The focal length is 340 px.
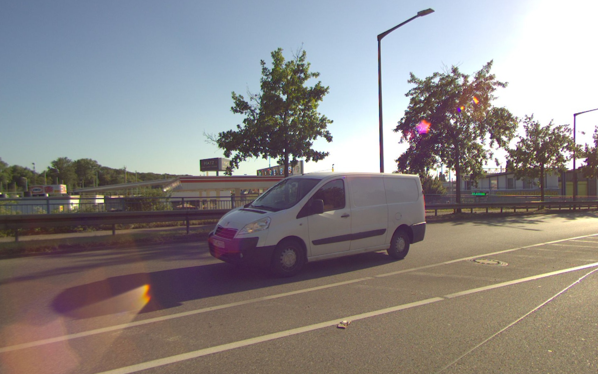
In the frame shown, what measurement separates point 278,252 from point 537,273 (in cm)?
500

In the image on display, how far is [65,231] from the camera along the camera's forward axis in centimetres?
1167

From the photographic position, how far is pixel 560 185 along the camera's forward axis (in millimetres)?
53705

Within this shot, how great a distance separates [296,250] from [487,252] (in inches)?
210

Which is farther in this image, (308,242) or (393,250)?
(393,250)

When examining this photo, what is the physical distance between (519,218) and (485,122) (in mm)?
5877

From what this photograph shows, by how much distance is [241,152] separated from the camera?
1285 centimetres

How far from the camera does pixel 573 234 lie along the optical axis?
40.2ft

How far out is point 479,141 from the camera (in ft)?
72.7

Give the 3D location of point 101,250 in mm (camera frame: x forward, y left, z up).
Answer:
(8102, 4571, -1419)

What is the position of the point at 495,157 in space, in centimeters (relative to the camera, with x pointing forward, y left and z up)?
(2244, -1302, 186)

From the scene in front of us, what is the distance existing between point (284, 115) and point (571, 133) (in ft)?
103

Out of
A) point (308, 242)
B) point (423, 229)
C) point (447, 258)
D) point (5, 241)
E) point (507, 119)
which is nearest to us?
point (308, 242)

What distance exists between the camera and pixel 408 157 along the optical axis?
20525mm

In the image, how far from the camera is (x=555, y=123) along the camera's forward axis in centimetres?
2824

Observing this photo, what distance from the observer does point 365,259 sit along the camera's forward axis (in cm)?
749

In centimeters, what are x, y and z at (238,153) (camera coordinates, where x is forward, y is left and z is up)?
(1206, 212, 111)

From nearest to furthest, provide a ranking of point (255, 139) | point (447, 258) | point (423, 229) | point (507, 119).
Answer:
point (447, 258), point (423, 229), point (255, 139), point (507, 119)

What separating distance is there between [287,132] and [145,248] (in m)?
6.69

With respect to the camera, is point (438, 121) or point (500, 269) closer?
point (500, 269)

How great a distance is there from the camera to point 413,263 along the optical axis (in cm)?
706

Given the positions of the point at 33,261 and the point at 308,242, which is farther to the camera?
the point at 33,261

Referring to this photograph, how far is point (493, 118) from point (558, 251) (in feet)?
45.3
